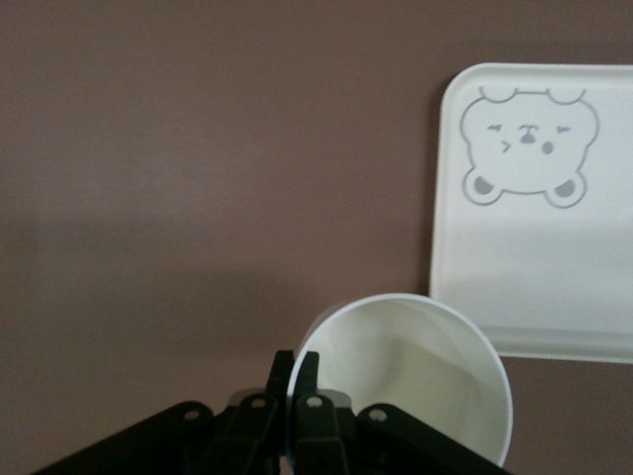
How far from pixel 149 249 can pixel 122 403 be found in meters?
0.140

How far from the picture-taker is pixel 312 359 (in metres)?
0.153

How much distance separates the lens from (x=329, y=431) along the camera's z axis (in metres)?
0.104

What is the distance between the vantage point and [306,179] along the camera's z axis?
12.17 inches

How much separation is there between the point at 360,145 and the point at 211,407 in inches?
10.00

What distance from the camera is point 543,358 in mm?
309

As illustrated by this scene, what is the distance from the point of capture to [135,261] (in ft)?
1.064

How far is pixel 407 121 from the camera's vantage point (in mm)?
300

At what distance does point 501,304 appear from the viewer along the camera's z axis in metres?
0.304

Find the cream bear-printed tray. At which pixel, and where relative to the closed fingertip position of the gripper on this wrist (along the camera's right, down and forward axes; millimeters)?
[539, 268], offset (184, -41, 136)

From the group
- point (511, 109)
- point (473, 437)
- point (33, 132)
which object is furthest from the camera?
point (33, 132)

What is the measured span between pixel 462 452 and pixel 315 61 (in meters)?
0.286

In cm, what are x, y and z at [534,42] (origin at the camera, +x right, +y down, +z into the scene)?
(16.4, -15.2, 29.0)

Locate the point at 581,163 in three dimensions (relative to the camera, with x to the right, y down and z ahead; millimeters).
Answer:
(201, -60, 292)

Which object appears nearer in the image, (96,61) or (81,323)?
(96,61)

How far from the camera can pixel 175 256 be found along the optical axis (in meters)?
0.321

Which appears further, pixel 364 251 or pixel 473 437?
pixel 364 251

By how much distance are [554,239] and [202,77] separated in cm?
30.8
